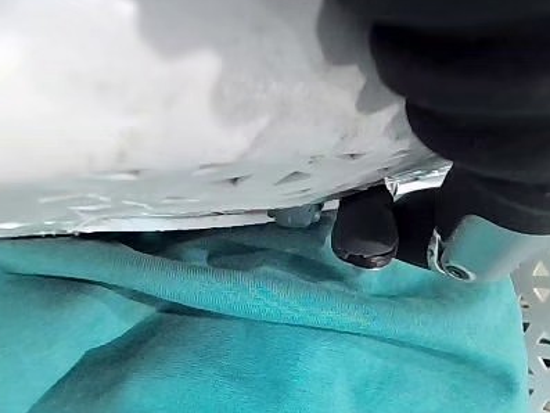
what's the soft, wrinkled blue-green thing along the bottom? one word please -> cloth
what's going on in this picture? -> a close-up of a robot gripper with black and silver parts beside a white surface with small triangular marks, with a rumpled teal cloth underneath.
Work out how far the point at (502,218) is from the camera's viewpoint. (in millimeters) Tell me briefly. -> 76 millimeters, roughly.
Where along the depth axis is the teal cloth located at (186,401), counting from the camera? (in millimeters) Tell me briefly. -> 109 millimeters or so.
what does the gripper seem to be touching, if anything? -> looks like the teal cloth
